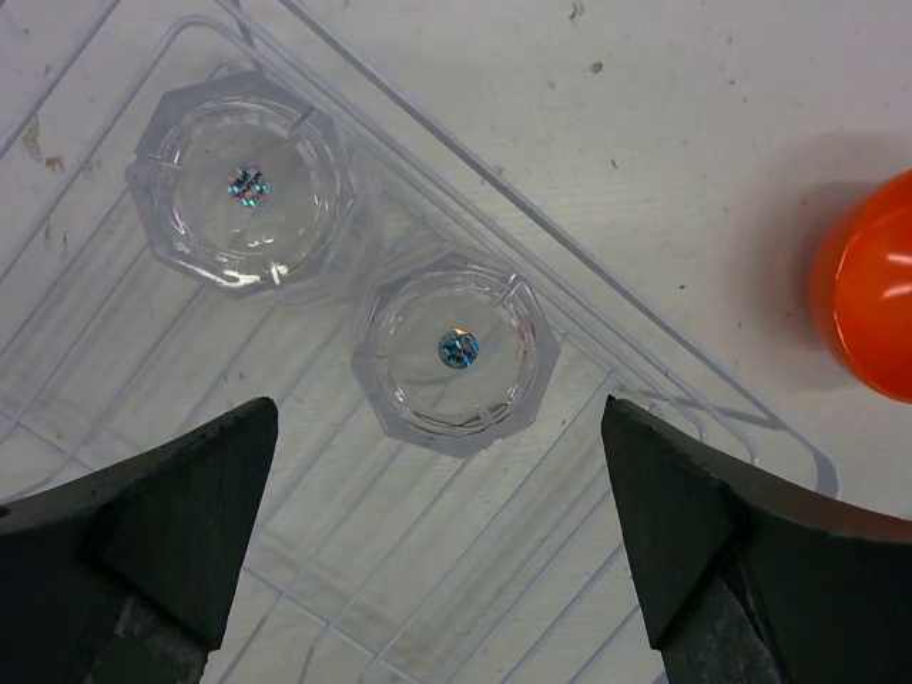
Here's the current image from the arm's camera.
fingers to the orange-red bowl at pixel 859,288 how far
25.4 cm
